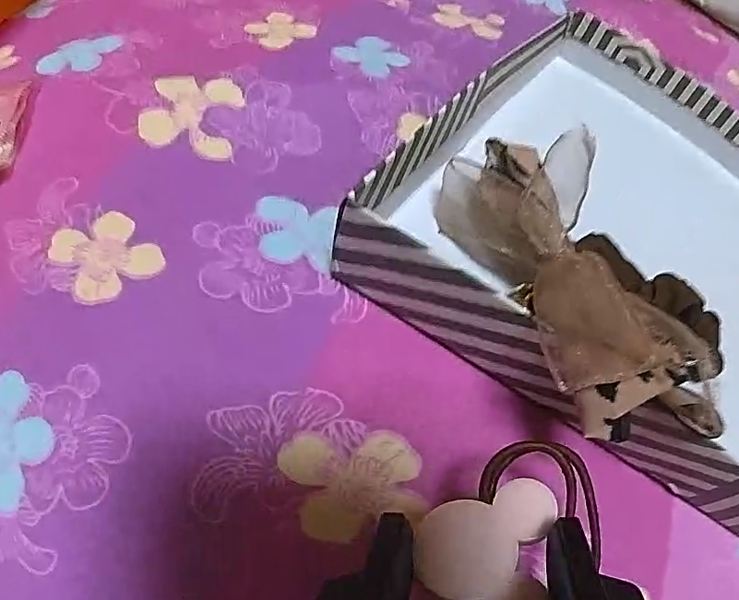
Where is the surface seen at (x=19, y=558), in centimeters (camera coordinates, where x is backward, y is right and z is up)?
(-12.4, -10.1, -6.4)

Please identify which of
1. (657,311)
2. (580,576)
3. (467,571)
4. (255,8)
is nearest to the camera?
(580,576)

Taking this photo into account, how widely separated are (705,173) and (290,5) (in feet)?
0.837

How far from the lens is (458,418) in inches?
6.73

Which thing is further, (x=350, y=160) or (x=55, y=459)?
(x=350, y=160)

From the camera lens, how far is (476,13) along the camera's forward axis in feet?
1.099

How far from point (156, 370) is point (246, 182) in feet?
0.269

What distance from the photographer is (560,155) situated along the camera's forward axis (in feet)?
0.639

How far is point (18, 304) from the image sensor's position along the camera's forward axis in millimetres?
167

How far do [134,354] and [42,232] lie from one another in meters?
0.067

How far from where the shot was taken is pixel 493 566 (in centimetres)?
10.4

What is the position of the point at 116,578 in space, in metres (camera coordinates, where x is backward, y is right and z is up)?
(-0.127, -0.071, -0.069)

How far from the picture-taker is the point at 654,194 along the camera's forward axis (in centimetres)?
25.5

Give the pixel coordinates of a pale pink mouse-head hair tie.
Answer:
(481, 549)

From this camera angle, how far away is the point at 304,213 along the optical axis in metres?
0.207

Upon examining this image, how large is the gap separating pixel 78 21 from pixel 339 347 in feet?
0.833

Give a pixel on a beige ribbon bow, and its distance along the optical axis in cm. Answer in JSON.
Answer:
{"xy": [564, 277], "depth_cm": 15.2}

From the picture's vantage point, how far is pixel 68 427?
14.8 centimetres

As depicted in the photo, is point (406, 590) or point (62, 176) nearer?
point (406, 590)
